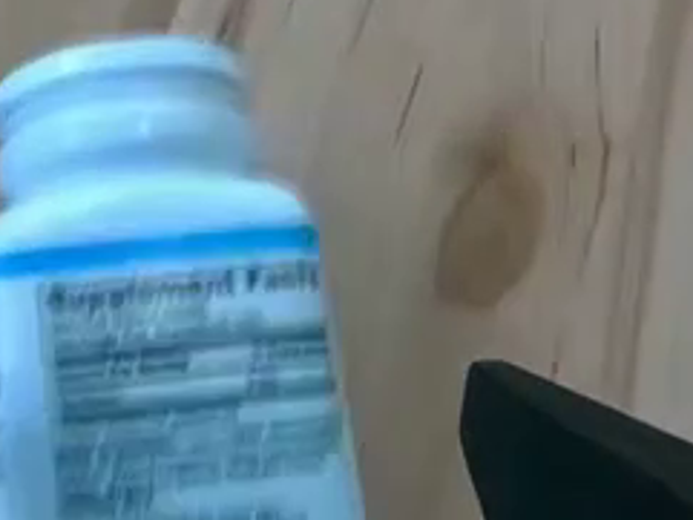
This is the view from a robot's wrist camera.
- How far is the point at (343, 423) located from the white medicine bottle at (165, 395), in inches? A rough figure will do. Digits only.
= 1
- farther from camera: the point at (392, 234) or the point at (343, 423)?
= point at (392, 234)
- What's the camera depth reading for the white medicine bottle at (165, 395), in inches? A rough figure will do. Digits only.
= 4
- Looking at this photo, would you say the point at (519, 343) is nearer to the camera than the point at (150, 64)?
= No
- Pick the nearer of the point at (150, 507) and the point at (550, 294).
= point at (150, 507)
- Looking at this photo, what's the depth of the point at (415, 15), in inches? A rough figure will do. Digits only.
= 7
